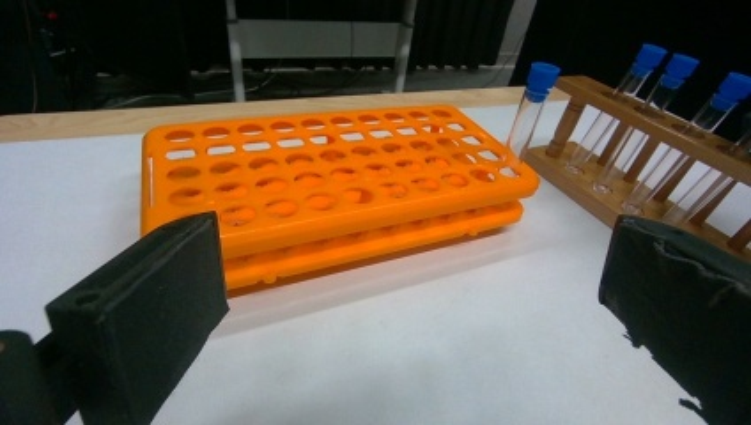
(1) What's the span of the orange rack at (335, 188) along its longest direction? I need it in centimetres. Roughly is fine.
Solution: About 24 centimetres.
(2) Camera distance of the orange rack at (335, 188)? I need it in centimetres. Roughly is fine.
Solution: 23 centimetres.
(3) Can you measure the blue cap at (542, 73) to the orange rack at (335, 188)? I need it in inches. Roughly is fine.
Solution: Just about 5 inches.
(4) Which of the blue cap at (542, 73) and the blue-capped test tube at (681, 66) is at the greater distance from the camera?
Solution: The farther one is the blue-capped test tube.
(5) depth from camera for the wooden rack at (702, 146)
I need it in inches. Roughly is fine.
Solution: 10 inches from the camera.
